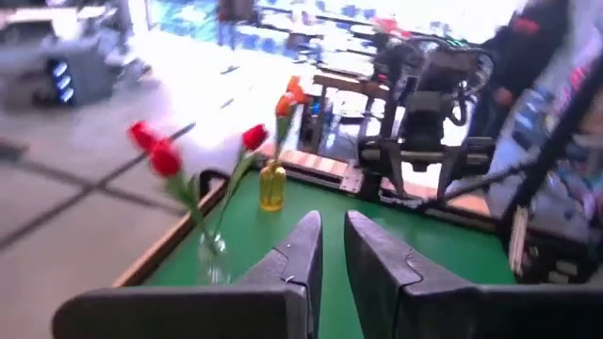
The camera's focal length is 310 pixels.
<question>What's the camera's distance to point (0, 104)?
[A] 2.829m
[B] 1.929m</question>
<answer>[A]</answer>
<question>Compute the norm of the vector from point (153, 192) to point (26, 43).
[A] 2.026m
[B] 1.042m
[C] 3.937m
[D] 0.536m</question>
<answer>[A]</answer>
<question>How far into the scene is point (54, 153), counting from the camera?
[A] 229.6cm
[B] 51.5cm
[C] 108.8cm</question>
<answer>[A]</answer>
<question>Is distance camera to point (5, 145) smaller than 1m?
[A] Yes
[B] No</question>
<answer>[B]</answer>
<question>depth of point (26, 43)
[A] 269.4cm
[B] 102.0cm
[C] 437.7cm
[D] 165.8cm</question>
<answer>[A]</answer>
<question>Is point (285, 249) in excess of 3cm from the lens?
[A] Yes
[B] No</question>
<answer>[A]</answer>
